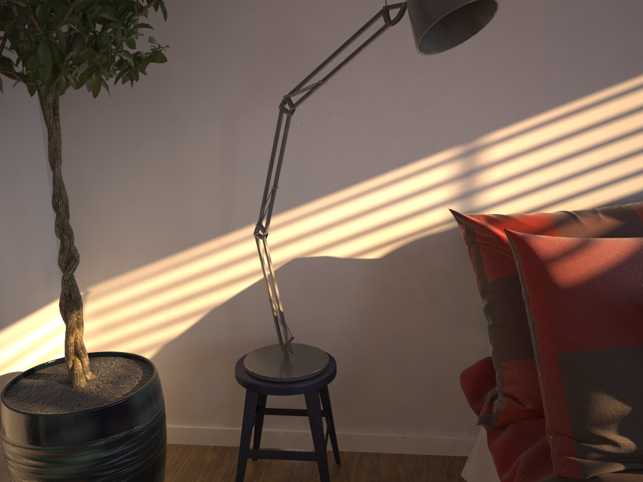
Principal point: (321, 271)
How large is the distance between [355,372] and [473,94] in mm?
1074

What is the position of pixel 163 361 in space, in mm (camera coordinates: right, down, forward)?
(-618, 353, 2176)

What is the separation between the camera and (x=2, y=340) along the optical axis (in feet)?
5.87

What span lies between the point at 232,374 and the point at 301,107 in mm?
1034

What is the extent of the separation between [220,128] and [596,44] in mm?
1254

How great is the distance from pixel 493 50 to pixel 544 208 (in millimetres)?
547

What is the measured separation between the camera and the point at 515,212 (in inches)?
75.3

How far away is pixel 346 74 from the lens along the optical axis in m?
1.85

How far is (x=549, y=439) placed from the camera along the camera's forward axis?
52.4 inches

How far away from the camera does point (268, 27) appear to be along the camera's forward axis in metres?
1.83

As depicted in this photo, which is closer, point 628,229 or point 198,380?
point 628,229

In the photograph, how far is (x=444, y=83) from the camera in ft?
5.99

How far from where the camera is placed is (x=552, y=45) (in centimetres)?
177

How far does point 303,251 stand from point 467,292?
1.99 ft

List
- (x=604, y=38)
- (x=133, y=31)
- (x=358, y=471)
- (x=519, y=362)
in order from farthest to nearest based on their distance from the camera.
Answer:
(x=358, y=471) > (x=604, y=38) > (x=519, y=362) > (x=133, y=31)

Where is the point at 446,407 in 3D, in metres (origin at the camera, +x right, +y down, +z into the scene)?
(0.48, 0.52, 2.12)

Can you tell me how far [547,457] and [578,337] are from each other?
319 millimetres

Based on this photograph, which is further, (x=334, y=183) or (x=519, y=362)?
(x=334, y=183)

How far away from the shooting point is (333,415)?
217 cm

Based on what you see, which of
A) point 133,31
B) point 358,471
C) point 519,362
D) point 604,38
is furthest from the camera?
point 358,471

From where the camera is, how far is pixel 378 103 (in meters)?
1.86

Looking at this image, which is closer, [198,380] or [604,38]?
[604,38]

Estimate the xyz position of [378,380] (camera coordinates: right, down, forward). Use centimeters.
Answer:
(22, 42, 211)
